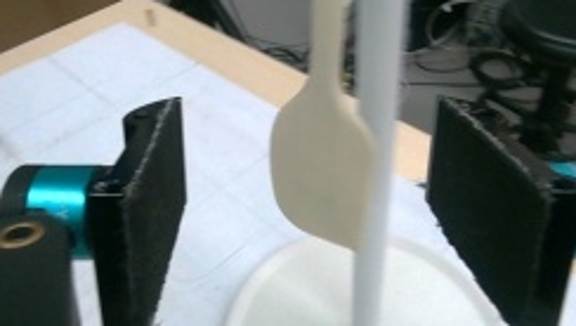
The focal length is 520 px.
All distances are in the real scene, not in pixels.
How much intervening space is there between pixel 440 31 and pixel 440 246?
1.57 meters

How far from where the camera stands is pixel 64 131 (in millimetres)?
598

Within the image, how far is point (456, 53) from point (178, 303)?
5.657ft

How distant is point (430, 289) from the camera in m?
0.42

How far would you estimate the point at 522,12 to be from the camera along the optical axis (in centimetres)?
113.7

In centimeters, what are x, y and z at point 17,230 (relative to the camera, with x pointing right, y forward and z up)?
(-3.4, 6.4, -0.9)

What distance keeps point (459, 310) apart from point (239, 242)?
18.9 cm

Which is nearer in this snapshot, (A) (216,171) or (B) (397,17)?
(B) (397,17)

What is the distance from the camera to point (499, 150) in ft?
0.27

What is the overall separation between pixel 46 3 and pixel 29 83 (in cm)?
156.0

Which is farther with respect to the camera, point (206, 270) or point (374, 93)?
point (206, 270)

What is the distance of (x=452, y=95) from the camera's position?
173.7 cm

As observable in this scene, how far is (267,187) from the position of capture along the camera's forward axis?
1.702 feet

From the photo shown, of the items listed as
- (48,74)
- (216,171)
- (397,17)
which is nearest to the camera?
(397,17)

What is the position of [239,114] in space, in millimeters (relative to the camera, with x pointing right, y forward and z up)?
(-58, 606, 58)

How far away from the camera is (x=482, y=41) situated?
180.7cm

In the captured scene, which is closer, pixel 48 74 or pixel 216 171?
pixel 216 171

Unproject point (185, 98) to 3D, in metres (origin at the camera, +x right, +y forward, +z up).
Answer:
(-0.129, 0.634, 0.082)

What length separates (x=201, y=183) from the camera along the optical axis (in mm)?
528

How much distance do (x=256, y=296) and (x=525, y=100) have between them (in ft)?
4.69

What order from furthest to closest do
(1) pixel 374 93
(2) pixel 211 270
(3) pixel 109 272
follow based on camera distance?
(2) pixel 211 270
(1) pixel 374 93
(3) pixel 109 272

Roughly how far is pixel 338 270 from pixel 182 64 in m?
0.39

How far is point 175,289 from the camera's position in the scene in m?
0.44
